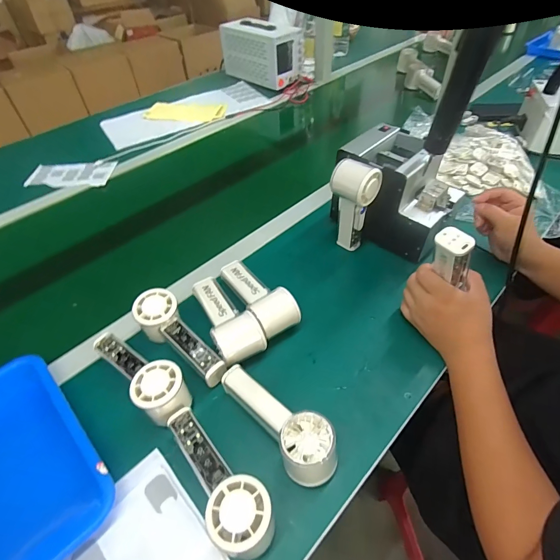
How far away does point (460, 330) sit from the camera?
41.5 cm

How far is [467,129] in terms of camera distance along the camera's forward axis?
2.789ft

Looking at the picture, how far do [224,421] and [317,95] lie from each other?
3.720ft

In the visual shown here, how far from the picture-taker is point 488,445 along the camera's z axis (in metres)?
0.37

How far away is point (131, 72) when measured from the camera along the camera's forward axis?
7.475 ft

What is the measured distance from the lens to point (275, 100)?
1.06 meters

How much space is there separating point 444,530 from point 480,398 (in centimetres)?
27.7

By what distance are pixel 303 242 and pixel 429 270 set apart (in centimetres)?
24.6

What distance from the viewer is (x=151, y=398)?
1.260ft

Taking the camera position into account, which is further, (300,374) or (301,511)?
(300,374)

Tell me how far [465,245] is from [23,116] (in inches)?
98.22

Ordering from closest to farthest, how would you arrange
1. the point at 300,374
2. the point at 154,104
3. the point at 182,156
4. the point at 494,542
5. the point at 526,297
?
the point at 494,542 → the point at 300,374 → the point at 182,156 → the point at 154,104 → the point at 526,297

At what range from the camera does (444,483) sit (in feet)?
1.73

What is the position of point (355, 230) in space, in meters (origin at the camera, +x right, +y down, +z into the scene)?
(0.128, -0.084, 0.587)

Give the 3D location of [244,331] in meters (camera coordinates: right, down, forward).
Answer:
(-0.046, 0.067, 0.452)

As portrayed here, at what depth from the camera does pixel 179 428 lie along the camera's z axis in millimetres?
384

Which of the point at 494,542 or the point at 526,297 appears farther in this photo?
the point at 526,297

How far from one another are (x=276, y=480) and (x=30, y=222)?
0.72 metres

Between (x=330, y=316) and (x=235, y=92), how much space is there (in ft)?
3.05

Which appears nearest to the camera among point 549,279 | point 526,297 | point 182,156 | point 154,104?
point 549,279

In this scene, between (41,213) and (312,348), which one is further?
(41,213)

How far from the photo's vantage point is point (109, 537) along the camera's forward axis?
1.127 ft

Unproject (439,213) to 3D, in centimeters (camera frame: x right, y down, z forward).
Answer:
(24.7, -10.3, 54.2)
